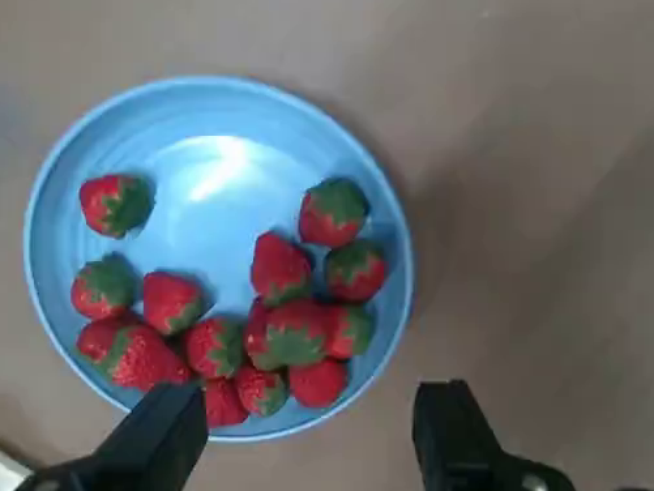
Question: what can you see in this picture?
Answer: there's a blue plate of strawberries on a brownish surface, with two black gripper fingers at the bottom and a bit of something white in the corner.

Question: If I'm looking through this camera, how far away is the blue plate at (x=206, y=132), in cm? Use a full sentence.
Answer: Looking through the camera, the blue plate at (x=206, y=132) is about 25.8 cm away.

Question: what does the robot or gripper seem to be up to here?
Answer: it looks like it's about to pick up fruit from the dish, or has just put some there.

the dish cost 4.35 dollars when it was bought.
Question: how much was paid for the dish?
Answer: the dish cost 4.35 dollars.

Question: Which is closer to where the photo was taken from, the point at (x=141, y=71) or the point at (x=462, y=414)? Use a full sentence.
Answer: The point at (x=141, y=71) and the point at (x=462, y=414) differ in depth, and the closer of them is the point at (x=462, y=414).

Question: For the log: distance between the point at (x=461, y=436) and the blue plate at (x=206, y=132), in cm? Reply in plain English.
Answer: Straight-line distance, the point at (x=461, y=436) to the blue plate at (x=206, y=132): 20.1 cm.

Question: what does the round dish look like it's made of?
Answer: probably plastic or glazed ceramic

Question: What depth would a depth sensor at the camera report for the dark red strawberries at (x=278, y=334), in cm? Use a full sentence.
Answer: The picture puts the dark red strawberries at (x=278, y=334) at a depth of 23.8 cm.

